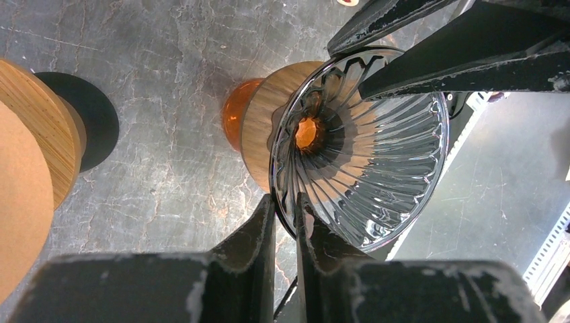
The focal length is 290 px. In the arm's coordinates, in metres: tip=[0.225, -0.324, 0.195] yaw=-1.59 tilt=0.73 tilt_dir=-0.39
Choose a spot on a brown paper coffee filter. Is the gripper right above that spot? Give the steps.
Brown paper coffee filter: pixel (26, 191)
Going straight down, the gripper lands at: (265, 177)
Error right in the image ≈ -0.095 m
Error up in the image ≈ 0.020 m, ignoring height (the point only appears below the landing spot because of the viewpoint)
Image right, in the arm's axes = (cos(yaw), sin(yaw)) = (cos(-1.59), sin(-1.59)) = (-0.019, -1.000)
Image up, in the arm's axes = (-sin(yaw), cos(yaw)) = (1.000, -0.019)
Move = error right × image right + error up × image up = -0.095 × (-0.019, -1.000) + 0.020 × (1.000, -0.019) = (0.022, 0.095) m
Target = tip + move = (0.225, -0.324) + (0.022, 0.095) = (0.247, -0.229) m
Length of the move = √(0.022² + 0.095²) = 0.098 m
Lined up (within 0.02 m)? 0.098 ≥ 0.02, so no
